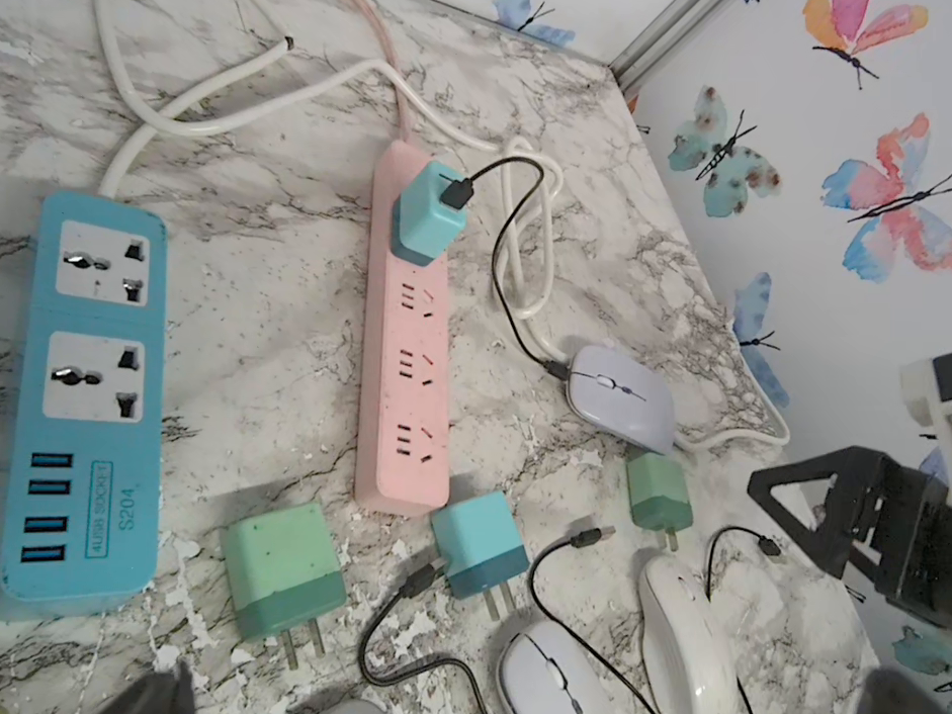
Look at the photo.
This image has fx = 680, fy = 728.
A gripper closing on the teal plug block seen at column 478, row 538 needs an opening of about 4.4 centimeters.
The blue power strip seen at column 80, row 505 appears at a camera distance of 25.0 centimeters.
In this photo, of the teal plug block seen at column 478, row 538 and the small green charger seen at column 282, row 563, the one closer to the camera is the small green charger.
End to end, the blue power strip seen at column 80, row 505 spans about 15.9 centimeters.
